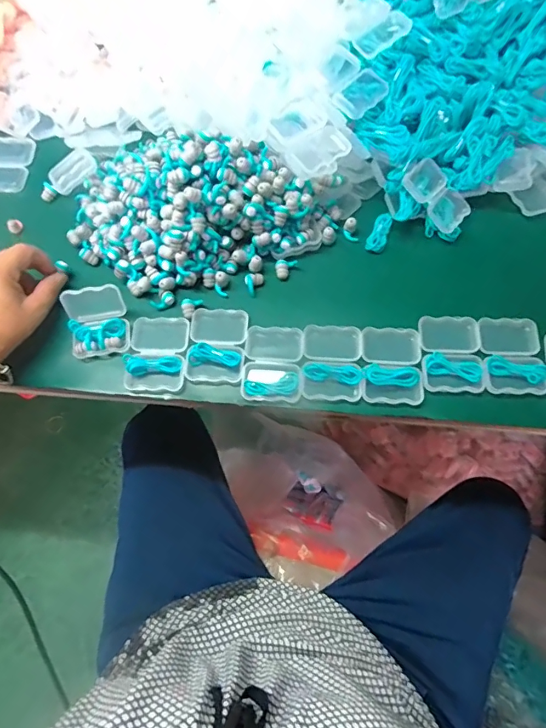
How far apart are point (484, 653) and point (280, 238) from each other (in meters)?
0.468

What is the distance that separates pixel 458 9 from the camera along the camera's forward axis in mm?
457

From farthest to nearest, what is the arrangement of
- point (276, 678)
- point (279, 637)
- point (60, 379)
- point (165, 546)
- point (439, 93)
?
point (165, 546) → point (439, 93) → point (60, 379) → point (279, 637) → point (276, 678)

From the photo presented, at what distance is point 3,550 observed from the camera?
3.517 ft

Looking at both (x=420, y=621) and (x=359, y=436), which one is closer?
(x=420, y=621)

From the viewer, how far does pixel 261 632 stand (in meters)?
0.382

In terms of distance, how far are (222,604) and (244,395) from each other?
0.207 meters

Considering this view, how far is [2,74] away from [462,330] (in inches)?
26.24

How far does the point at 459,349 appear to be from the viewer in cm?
42.1

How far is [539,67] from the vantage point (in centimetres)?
46.9

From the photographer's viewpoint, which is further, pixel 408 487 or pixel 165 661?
pixel 408 487

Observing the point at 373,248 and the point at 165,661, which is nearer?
the point at 165,661

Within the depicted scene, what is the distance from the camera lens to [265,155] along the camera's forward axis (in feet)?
1.446

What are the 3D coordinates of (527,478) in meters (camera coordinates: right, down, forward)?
(0.587, 0.264, 1.005)

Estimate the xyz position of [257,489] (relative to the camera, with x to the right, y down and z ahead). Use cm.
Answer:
(-3.2, 26.4, 91.7)

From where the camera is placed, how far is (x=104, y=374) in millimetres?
427

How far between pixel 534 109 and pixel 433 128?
10.8 centimetres

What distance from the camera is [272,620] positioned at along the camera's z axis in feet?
1.302

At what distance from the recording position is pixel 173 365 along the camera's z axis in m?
0.421

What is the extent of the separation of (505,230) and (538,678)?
33.91 inches

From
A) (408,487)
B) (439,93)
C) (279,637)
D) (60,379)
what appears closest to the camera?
(279,637)

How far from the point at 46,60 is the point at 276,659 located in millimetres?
728

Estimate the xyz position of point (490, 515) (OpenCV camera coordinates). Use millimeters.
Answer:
(279, 194, 560)
